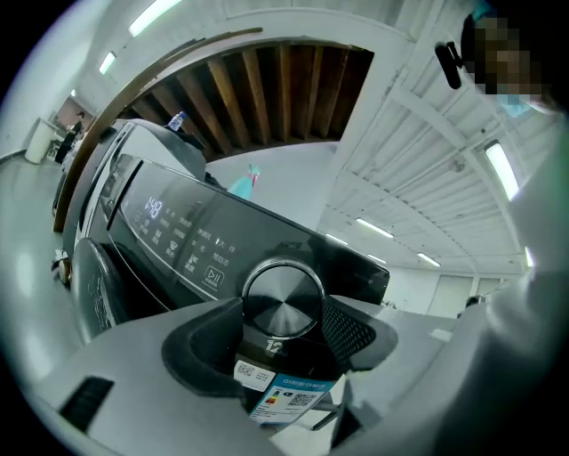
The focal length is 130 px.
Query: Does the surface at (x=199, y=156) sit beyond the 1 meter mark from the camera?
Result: nope
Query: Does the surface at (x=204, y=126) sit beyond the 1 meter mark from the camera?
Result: yep
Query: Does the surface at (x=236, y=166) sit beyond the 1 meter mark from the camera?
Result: yep
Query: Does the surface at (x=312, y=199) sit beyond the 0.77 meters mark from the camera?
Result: yep
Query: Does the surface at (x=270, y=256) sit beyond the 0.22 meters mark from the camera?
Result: nope
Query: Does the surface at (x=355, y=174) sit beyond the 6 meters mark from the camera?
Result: nope
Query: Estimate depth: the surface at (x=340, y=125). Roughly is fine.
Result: From where the picture was taken, the surface at (x=340, y=125) is about 1.5 meters away.
